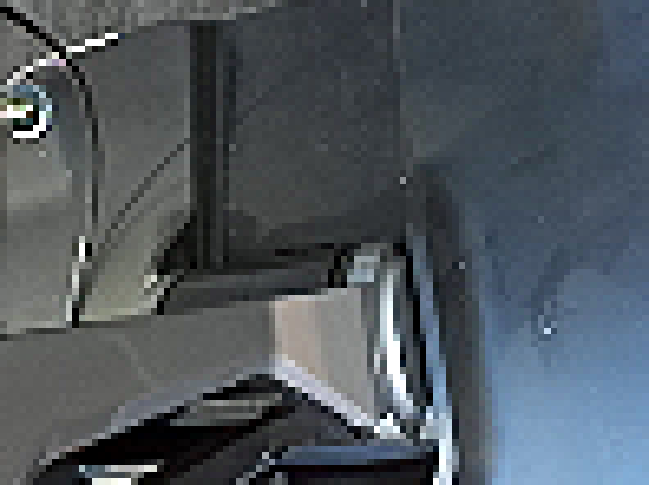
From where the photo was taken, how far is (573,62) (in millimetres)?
381

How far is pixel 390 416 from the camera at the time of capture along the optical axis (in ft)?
1.09

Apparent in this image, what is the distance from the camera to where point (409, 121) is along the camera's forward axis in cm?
42.3

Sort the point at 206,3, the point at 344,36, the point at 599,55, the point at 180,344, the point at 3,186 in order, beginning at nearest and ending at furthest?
the point at 180,344, the point at 599,55, the point at 344,36, the point at 3,186, the point at 206,3

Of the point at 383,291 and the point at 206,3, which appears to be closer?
the point at 383,291

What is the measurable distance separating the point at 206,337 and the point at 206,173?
322 millimetres

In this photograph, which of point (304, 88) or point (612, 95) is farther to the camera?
point (304, 88)

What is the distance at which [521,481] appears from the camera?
1.161ft

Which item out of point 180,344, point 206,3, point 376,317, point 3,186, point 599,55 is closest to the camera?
point 180,344

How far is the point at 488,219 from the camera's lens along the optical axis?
389 millimetres

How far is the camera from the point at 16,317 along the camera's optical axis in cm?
55.2

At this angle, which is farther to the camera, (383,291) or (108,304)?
(108,304)

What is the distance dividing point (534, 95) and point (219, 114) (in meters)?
0.28

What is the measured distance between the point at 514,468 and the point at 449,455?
43 mm

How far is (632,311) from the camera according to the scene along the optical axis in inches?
13.59

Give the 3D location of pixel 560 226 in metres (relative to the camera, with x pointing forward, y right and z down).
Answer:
(0.369, 0.158, -0.011)

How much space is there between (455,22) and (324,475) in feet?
1.13

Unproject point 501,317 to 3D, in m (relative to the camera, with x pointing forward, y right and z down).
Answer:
(0.374, 0.119, 0.050)

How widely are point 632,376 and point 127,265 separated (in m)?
0.40

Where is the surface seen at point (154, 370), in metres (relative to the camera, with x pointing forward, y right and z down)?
(0.175, -0.050, 0.038)

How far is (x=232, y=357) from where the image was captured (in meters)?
0.21

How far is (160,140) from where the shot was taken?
0.51m

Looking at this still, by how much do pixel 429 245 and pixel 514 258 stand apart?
59 mm
